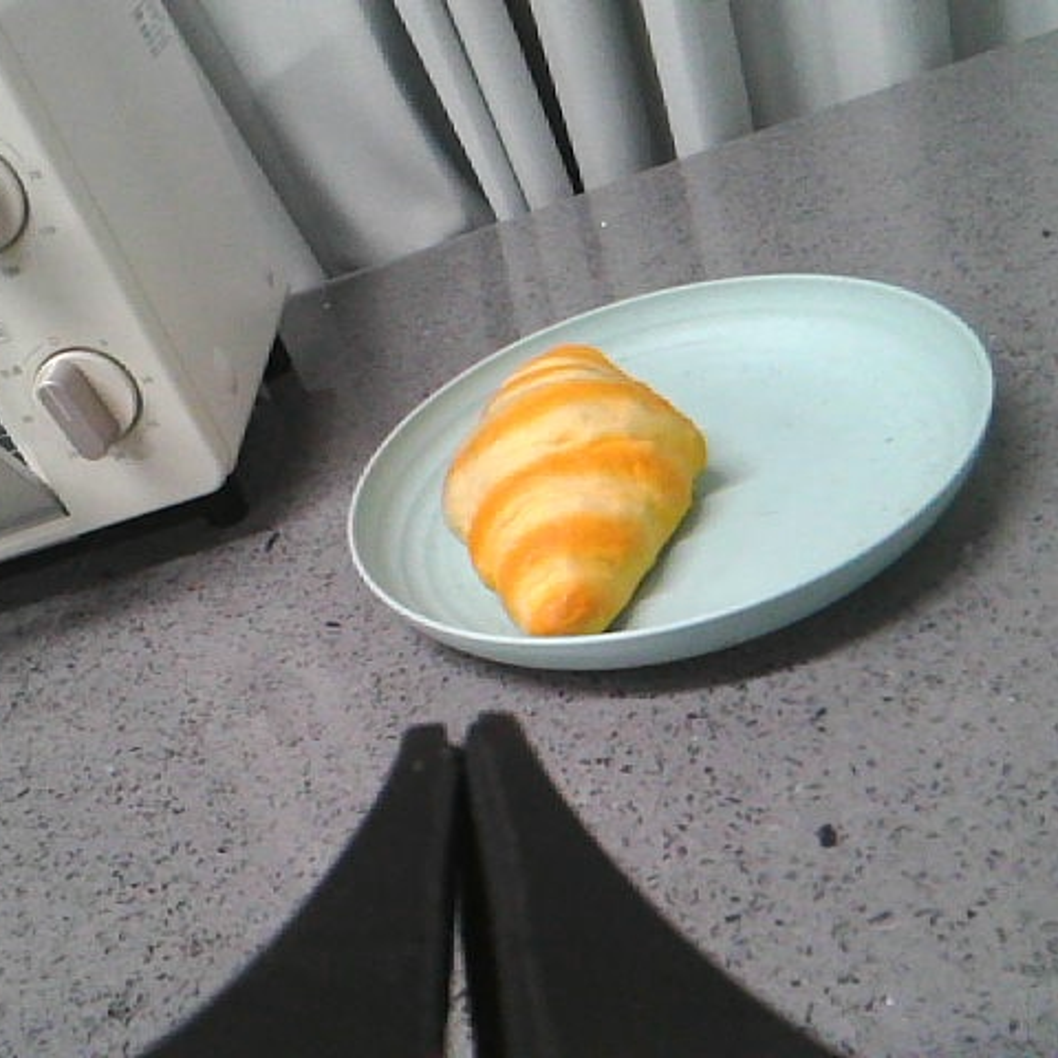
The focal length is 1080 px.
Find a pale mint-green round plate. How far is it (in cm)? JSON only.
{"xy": [836, 391], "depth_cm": 35.9}
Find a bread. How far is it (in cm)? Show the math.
Pixel: (571, 483)
Opposite edges: (494, 589), (645, 385)
Size in pixels = √((645 - 494)² + (589 - 385)²) = 254 px
Physical size ≈ 7.6 cm
Depth = focal length · physical size / size in pixels = 1080 · 7.6 / 254 = 32.3 cm
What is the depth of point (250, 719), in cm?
32.8
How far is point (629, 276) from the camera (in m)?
0.51
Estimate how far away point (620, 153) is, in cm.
62.9
